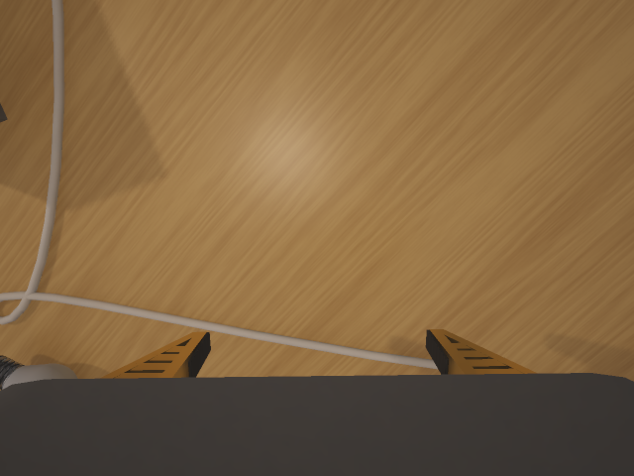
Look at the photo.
| the point at (4, 256) L/R of the gripper | Left |
| fingertip centering move for the point at (499, 136) | 3 inches right and 2 inches up |
| left-right and up-down from the gripper's centerline to the point at (52, 134) | 4 inches left and 2 inches up |
| the point at (52, 134) depth along approach from fingertips | 2 inches |
